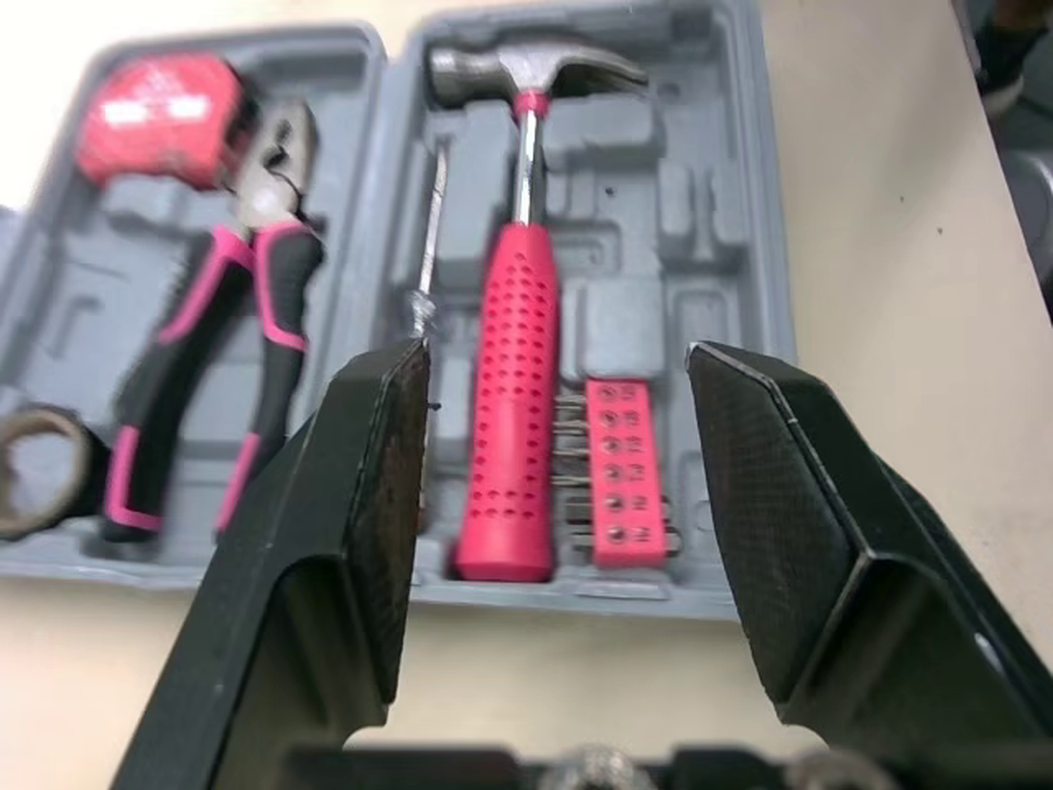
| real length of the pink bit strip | 47 mm |
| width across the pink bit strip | 17 mm |
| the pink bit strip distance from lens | 158 mm |
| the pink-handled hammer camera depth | 173 mm |
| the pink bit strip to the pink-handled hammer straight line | 42 mm |
